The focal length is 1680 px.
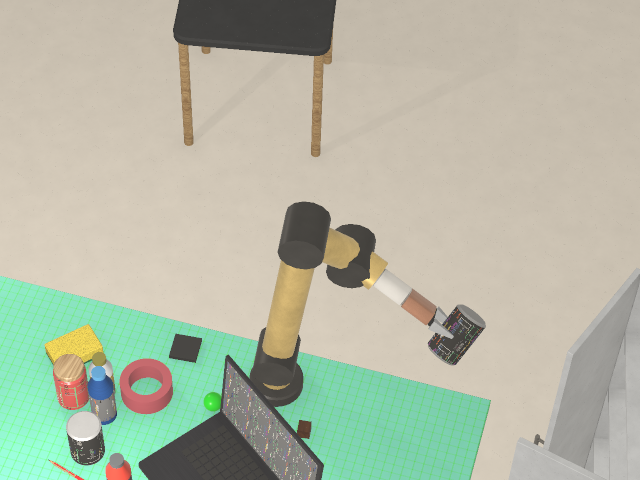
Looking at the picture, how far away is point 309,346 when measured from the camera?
14.997 feet

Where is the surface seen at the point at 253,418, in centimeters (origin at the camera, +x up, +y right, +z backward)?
(-37.7, -14.0, -354.2)

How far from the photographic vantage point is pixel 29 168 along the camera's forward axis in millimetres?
4931

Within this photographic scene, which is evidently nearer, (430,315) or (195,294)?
(430,315)

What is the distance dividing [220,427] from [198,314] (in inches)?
39.60

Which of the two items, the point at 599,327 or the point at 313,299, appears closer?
the point at 599,327

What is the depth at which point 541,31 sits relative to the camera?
532.6 centimetres

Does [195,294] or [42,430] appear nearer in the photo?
[42,430]

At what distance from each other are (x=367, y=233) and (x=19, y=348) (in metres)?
0.88

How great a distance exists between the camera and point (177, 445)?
362.0 centimetres

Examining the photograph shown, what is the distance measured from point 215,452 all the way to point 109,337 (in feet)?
1.29

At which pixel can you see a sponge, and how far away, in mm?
[75,345], 3742 mm

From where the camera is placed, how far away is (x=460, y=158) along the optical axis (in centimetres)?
499.4

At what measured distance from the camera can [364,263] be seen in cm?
342.0

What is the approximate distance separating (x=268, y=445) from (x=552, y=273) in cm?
146.8

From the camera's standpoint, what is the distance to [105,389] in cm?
356.4

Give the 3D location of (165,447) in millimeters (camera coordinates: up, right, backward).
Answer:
(-447, -333, -3616)

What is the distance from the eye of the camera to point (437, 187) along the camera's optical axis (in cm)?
492.4
